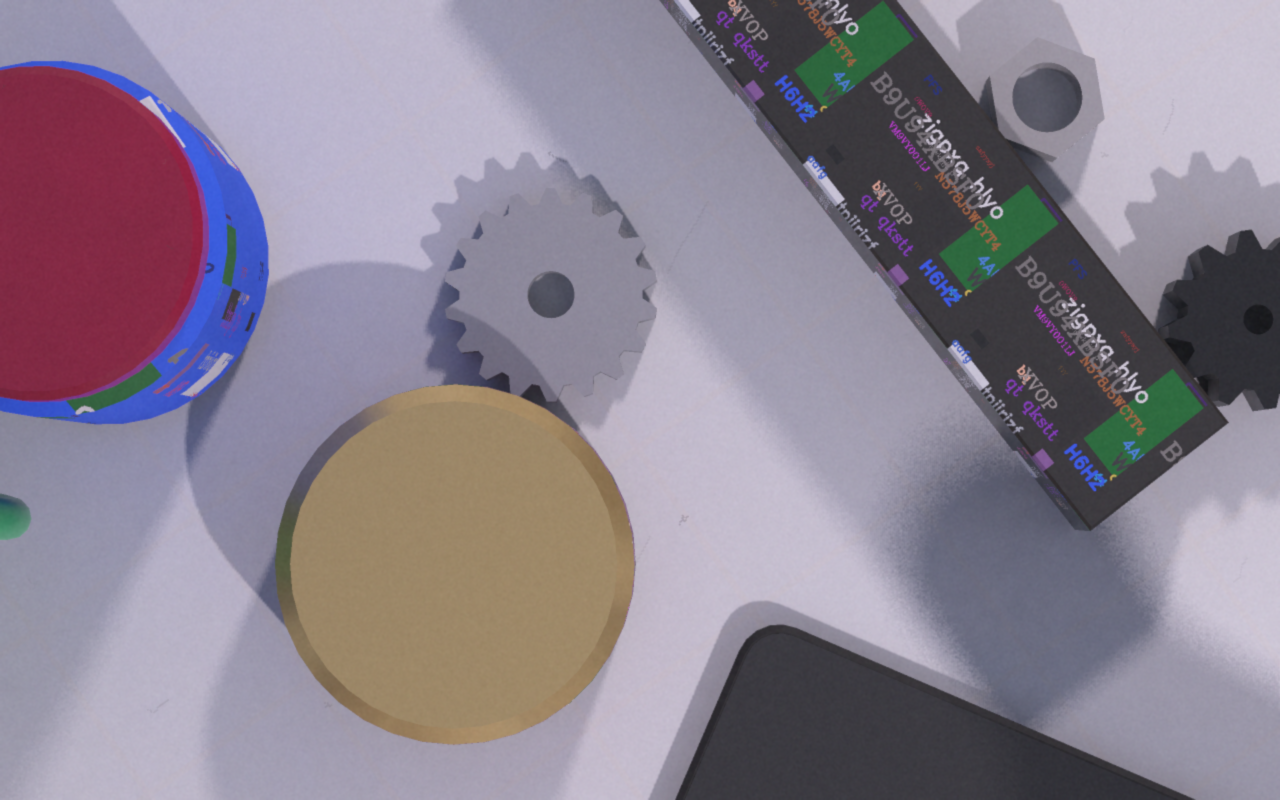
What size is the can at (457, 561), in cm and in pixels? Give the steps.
Actual size ≈ 8.5 cm
Opposite edges: (328, 691), (582, 437)
Size in the image = sqrt((582 - 328)^2 + (691 - 437)^2) = 359 px
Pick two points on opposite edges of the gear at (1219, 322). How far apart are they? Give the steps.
Actual size ≈ 3.7 cm
Opposite edges: (1219, 251), (1219, 406)
Size in the image = 406 - 251 = 155 px
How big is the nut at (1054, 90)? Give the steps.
Actual size ≈ 2.8 cm
Opposite edges: (1002, 133), (1094, 59)
Size in the image = sqrt((1094 - 1002)^2 + (133 - 59)^2) = 118 px
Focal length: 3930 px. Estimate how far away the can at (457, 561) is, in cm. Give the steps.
Depth = focal length * actual size / size in the image = 3930 * 8.5 / 359 = 93.1 cm
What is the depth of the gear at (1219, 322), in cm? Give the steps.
Depth = focal length * actual size / size in the image = 3930 * 3.7 / 155 = 93.8 cm
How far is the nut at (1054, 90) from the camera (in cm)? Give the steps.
Depth = focal length * actual size / size in the image = 3930 * 2.8 / 118 = 93.3 cm
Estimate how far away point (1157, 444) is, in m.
0.922
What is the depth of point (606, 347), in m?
0.952
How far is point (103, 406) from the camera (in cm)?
86.5
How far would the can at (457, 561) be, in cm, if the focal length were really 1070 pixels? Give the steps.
Depth = focal length * actual size / size in the image = 1070 * 8.5 / 359 = 25.3 cm
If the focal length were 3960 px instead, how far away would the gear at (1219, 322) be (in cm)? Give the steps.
Depth = focal length * actual size / size in the image = 3960 * 3.7 / 155 = 94.5 cm
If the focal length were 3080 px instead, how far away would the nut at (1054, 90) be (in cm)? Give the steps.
Depth = focal length * actual size / size in the image = 3080 * 2.8 / 118 = 73.1 cm
